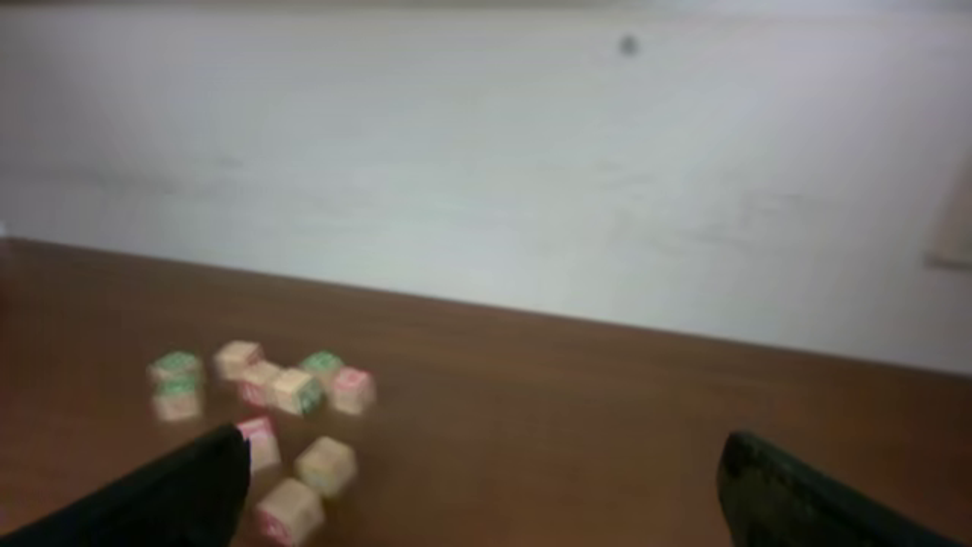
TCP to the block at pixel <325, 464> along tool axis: 22.2 centimetres.
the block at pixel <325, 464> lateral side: Left.
